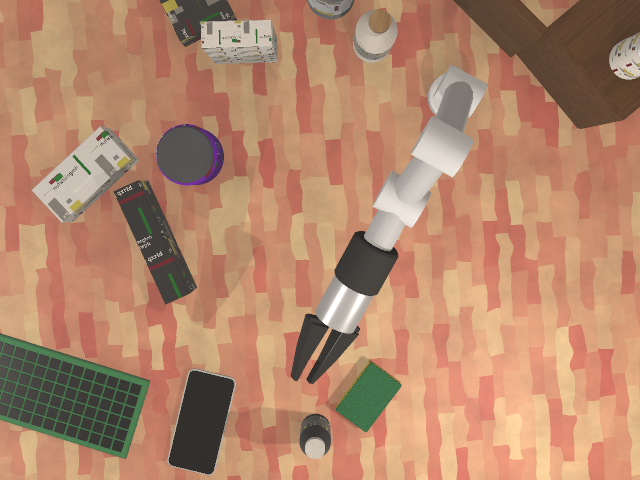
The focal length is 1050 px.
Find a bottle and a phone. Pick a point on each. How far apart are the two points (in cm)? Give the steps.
Bottle: at (315, 436), depth ≈ 155.9 cm
Phone: at (201, 421), depth ≈ 166.4 cm
Offset in the image plane ≈ 18.1 cm
Depth offset = 166.4 − 155.9 = 10.5 cm
Distance = √(offset in the image plane² + depth offset²) = √(18.1² + 10.5²) = 20.9 cm
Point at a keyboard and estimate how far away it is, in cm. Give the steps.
Pixel: (69, 396)
Edges: (51, 435), (75, 357)
Size in pixels = √((75 − 51)² + (435 − 357)²) = 82 px
True size ≈ 13.1 cm
Distance = focal length × true size ÷ size in pixels = 1050 × 13.1 ÷ 82 = 167.7 cm
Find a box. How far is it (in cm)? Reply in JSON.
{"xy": [240, 41], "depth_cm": 144.6}
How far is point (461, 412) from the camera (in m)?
1.67
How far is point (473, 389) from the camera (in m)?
1.67
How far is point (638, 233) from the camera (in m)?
1.65
